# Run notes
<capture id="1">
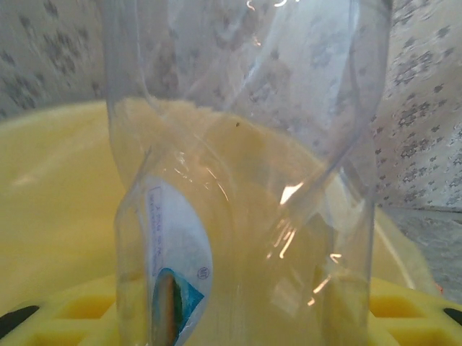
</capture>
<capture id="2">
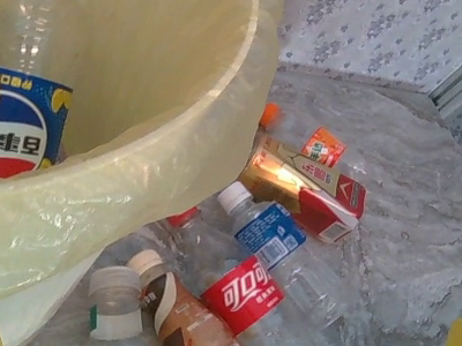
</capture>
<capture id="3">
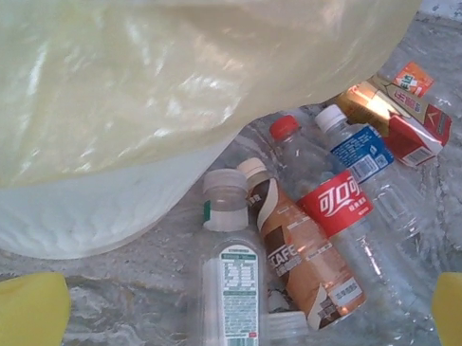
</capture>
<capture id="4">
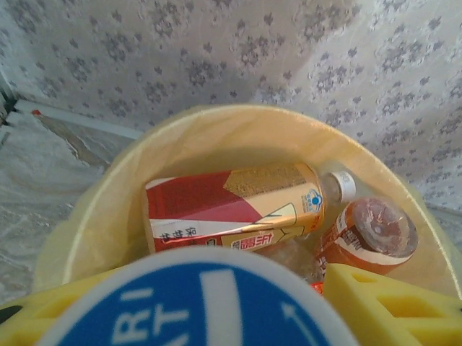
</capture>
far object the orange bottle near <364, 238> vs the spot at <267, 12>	spot at <267, 12>
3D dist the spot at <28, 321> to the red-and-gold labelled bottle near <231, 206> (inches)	6
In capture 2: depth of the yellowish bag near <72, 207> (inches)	4
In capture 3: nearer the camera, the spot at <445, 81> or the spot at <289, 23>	spot at <289, 23>
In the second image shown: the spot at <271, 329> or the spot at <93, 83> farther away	spot at <271, 329>
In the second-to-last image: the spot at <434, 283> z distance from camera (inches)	16
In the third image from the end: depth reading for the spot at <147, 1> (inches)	10
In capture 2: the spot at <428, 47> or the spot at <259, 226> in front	spot at <259, 226>
